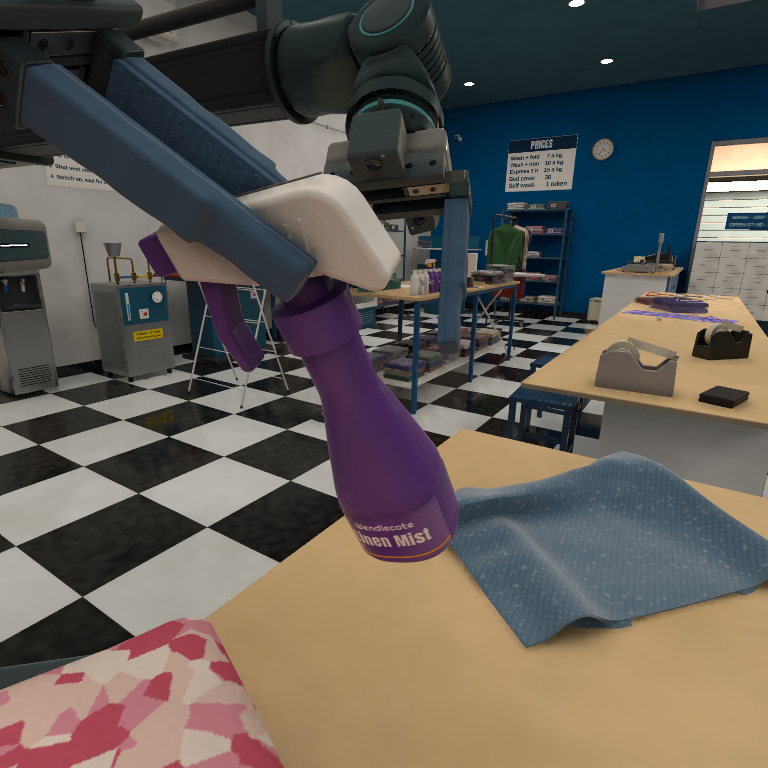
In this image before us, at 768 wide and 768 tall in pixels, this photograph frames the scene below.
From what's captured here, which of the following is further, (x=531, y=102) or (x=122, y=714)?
(x=531, y=102)

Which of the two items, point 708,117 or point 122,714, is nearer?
point 122,714

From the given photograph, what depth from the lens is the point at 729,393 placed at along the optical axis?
1.203 metres

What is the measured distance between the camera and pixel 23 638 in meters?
1.442

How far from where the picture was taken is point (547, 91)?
746.4cm

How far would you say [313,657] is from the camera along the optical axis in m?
0.441

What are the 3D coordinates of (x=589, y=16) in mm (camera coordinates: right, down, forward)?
(2143, -3832, 5017)

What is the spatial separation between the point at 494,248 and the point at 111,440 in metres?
5.397

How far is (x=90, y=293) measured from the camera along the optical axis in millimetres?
4215

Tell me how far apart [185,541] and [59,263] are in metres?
3.225

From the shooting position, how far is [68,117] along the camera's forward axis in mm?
146

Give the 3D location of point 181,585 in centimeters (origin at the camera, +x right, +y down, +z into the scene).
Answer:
(-70.5, 70.2, 167.6)

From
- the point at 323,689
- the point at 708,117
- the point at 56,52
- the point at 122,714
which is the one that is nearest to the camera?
the point at 56,52

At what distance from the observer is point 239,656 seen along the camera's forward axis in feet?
1.447

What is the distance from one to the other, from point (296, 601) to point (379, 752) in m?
0.180

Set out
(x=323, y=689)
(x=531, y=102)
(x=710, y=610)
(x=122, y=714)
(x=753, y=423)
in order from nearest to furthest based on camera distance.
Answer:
(x=122, y=714) < (x=323, y=689) < (x=710, y=610) < (x=753, y=423) < (x=531, y=102)

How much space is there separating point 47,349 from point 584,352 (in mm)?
3854

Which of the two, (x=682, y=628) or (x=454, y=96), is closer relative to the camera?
(x=682, y=628)

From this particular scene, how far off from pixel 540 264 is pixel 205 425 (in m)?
6.811

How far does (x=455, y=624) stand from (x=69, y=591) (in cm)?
168.9

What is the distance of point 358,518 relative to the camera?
0.231 m

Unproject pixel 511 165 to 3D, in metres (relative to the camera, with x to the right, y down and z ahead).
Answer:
(2.156, -3.695, 8.138)

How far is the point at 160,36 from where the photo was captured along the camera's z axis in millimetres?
4174
